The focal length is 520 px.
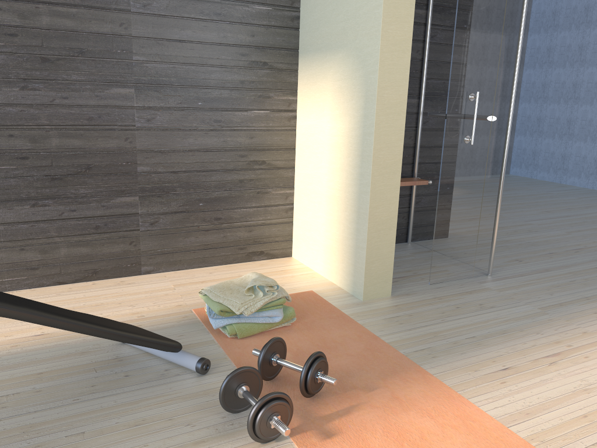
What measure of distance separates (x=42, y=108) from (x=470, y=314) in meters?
2.53

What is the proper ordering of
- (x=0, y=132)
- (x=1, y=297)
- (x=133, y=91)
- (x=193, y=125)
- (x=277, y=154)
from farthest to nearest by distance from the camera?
(x=277, y=154) → (x=193, y=125) → (x=133, y=91) → (x=0, y=132) → (x=1, y=297)

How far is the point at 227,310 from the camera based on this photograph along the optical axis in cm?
239

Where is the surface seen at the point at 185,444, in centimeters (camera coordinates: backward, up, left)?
(-167, -71, 36)

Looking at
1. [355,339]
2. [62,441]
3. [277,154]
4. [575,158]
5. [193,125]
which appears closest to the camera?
[62,441]

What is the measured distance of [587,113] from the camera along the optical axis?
7.10 metres

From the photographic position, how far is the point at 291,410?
170 cm

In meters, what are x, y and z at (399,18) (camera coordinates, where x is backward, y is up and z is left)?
(-2.59, 1.03, -0.51)

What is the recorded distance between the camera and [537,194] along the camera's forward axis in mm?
6545

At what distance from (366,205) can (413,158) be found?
133 cm

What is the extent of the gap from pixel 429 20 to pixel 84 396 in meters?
3.25

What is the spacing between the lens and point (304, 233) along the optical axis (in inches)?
136

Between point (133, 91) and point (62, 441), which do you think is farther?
point (133, 91)

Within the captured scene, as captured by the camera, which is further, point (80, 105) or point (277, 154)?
point (277, 154)

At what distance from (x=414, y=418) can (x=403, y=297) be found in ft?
3.89

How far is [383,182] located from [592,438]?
4.91 ft

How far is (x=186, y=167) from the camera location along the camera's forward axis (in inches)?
125

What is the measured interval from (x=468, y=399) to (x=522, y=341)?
667mm

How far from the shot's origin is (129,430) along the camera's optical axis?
1731 millimetres

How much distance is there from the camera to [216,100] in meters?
3.15

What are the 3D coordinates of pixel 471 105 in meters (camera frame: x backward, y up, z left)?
(-2.98, 0.68, -1.00)

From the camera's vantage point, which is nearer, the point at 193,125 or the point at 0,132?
the point at 0,132

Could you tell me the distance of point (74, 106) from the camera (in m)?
2.81
